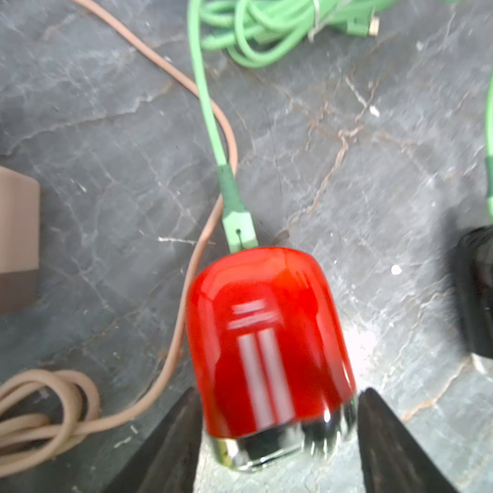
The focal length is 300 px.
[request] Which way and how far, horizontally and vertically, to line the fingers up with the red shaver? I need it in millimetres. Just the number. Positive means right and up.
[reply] (-1, 5)
